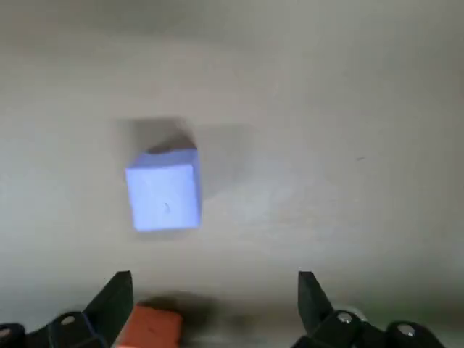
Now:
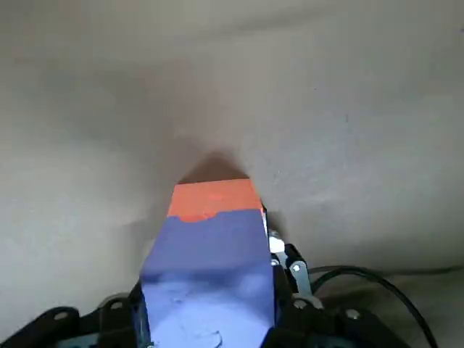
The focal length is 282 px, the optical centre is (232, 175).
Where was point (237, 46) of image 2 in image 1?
[205, 124]
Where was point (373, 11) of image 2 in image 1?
[298, 135]
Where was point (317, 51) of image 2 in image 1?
[257, 146]
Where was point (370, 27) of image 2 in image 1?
[294, 144]
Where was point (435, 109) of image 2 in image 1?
[322, 207]
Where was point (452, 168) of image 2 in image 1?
[324, 248]
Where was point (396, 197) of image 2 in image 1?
[283, 256]
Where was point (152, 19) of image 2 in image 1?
[155, 88]
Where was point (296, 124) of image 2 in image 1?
[229, 186]
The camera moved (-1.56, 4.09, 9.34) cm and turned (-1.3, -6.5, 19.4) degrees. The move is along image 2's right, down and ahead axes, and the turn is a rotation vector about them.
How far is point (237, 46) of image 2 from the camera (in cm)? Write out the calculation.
Match in image 1: (205, 124)
Lens distortion: small
Without the rotation = (205, 124) rotated by (1.3, 6.5, -19.4) degrees = (220, 124)
Shift in y = 124 - 46 = 78 px
Pixels from centre = 124 - 175 = -51 px
Depth = (focal length × move down - pixels from centre × move ahead) / shift = (282 × 4.09 - (-51) × 9.34) / 78 = (1153.38 - (-476.34)) / 78 = 1629.72 / 78 = 20.9 cm
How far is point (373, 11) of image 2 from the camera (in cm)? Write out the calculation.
Match in image 1: (298, 135)
Lens distortion: small
Without the rotation = (298, 135) rotated by (1.3, 6.5, -19.4) degrees = (314, 101)
Shift in y = 101 - 11 = 90 px
Pixels from centre = 101 - 175 = -74 px
Depth = (focal length × move down - pixels from centre × move ahead) / shift = (282 × 4.09 - (-74) × 9.34) / 90 = (1153.38 - (-691.16)) / 90 = 1844.54 / 90 = 20.5 cm
